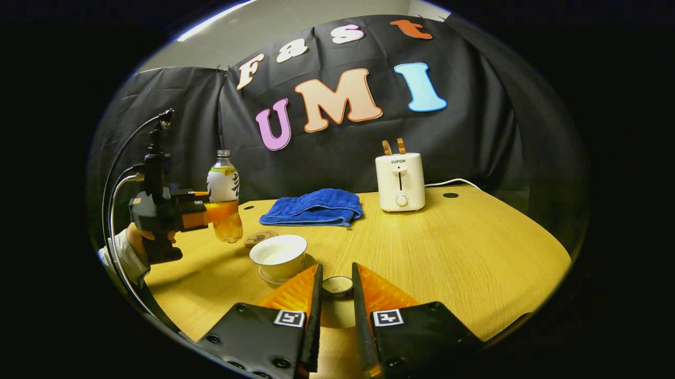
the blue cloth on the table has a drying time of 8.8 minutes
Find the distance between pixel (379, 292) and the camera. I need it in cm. 9.2
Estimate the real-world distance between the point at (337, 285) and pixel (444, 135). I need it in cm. 66.0
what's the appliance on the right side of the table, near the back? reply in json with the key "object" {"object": "toaster"}
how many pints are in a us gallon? 8 pints
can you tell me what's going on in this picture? a gripper reaches over a wooden table with a small cup, a white bowl, a blue cloth and a toaster, while another gripper on the left holds a bottle, all in front of a black curtain with colourful letters.
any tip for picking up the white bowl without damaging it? grip it gently by the sides
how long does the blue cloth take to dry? 8.8 minutes
